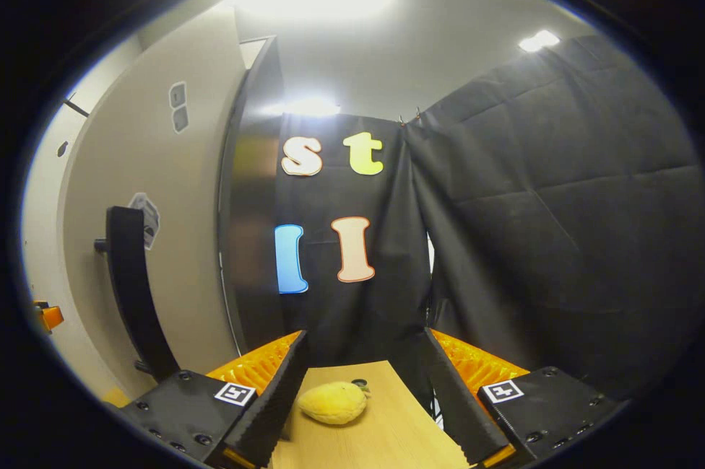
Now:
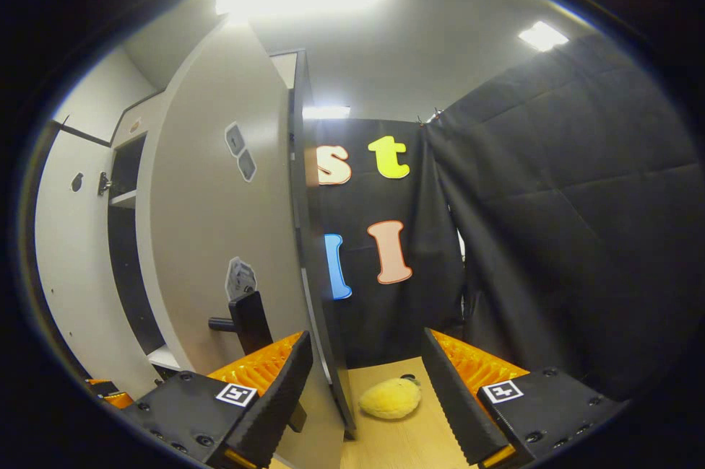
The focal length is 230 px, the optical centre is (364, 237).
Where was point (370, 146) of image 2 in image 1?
[346, 141]
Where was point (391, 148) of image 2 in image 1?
[367, 144]
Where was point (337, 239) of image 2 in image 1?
[298, 230]
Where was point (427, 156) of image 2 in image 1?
[403, 156]
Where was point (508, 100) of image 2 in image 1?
[491, 99]
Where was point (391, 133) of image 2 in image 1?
[368, 130]
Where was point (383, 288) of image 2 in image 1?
[342, 287]
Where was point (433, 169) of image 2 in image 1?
[408, 169]
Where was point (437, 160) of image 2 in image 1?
[413, 160]
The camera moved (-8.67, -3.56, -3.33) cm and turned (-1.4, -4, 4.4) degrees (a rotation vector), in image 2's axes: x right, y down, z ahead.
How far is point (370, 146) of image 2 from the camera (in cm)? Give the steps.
Match in image 1: (346, 141)
Lens distortion: too large to triangulate
Estimated depth ≈ 104.1 cm
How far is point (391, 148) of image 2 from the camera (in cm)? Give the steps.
Match in image 1: (367, 144)
Lens distortion: too large to triangulate
Estimated depth ≈ 106.4 cm
